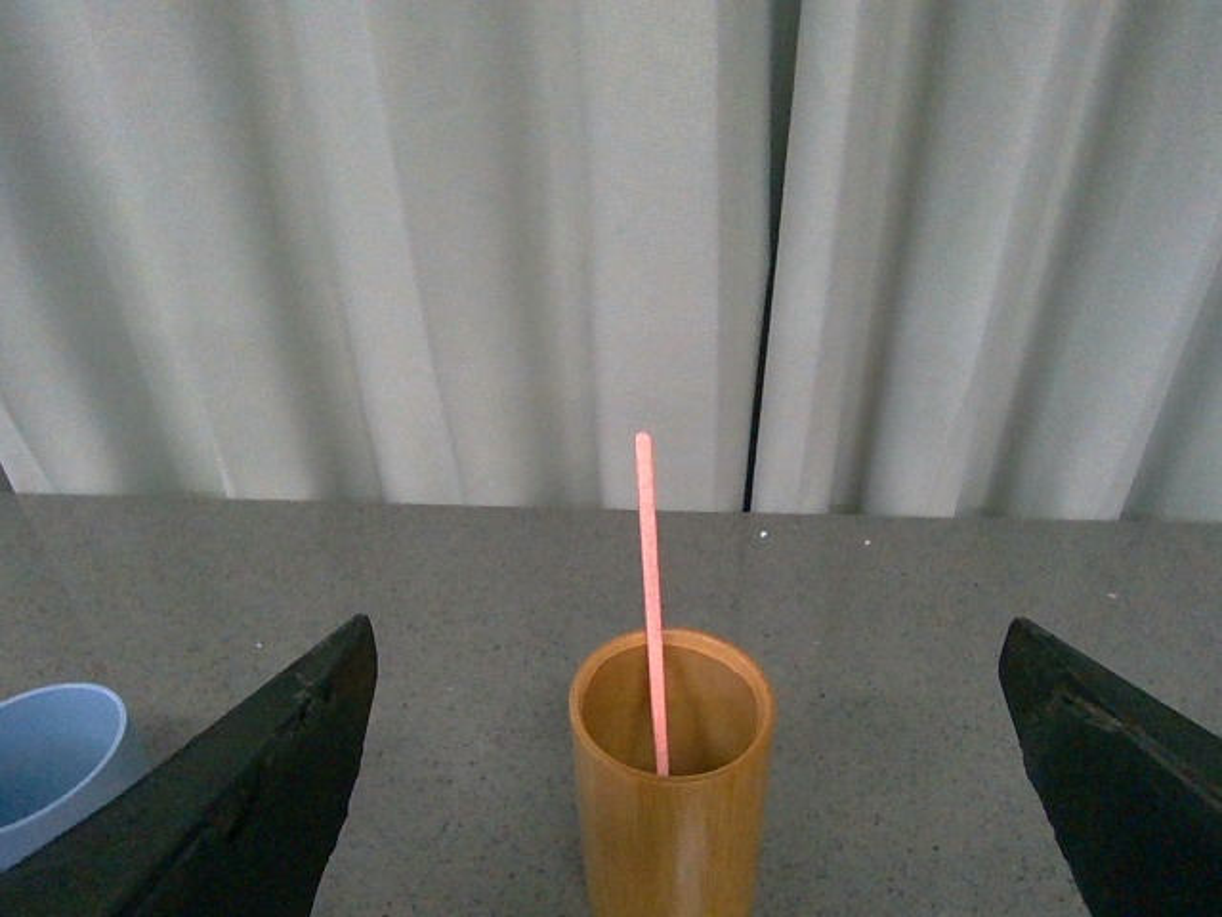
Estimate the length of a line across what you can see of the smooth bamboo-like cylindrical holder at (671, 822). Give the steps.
Real size ≈ 7.1 cm
Opposite edges: (577, 772), (766, 772)
Size in pixels = 766 - 577 = 189 px
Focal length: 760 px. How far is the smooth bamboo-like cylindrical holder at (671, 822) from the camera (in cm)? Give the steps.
Distance from the camera = focal length · real size / size in pixels = 760 · 7.1 / 189 = 28.6 cm
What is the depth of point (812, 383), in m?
0.573
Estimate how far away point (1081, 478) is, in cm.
62.5
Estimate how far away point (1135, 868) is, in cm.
7.8
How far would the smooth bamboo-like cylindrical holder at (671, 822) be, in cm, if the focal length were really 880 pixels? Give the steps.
Distance from the camera = focal length · real size / size in pixels = 880 · 7.1 / 189 = 33.1 cm
